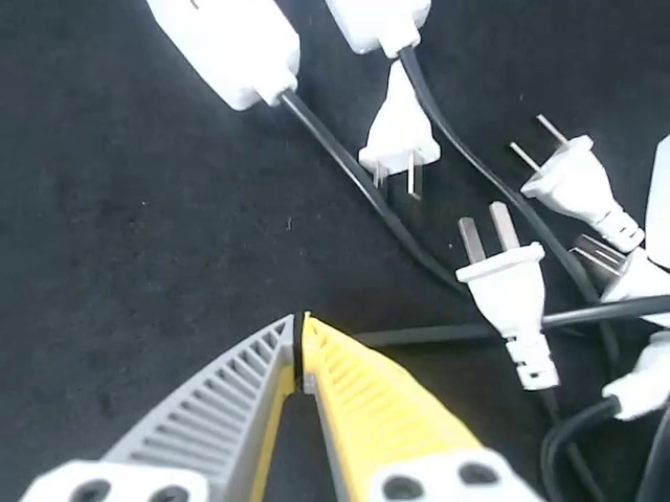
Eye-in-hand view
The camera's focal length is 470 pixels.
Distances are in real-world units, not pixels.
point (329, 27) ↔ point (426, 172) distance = 61 millimeters
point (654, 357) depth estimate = 139 millimeters
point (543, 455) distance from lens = 145 millimeters
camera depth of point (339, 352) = 112 millimeters
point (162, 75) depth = 161 millimeters
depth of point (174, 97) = 160 millimeters
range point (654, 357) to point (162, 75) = 177 millimeters
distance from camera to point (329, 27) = 166 millimeters
